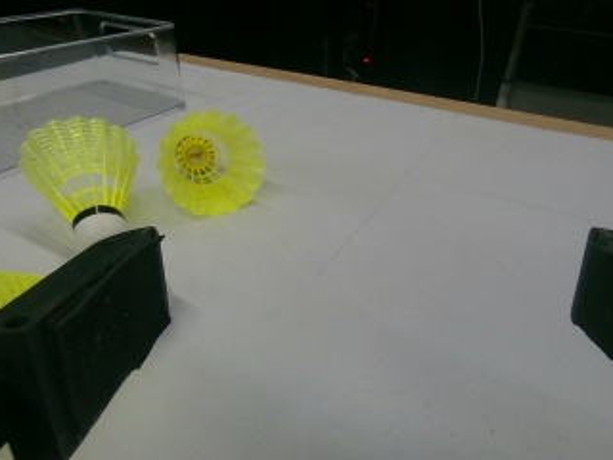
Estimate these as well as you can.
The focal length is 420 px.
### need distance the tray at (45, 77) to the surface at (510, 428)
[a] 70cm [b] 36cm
b

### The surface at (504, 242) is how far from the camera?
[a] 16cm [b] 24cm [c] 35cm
b

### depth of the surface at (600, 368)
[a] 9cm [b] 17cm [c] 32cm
b

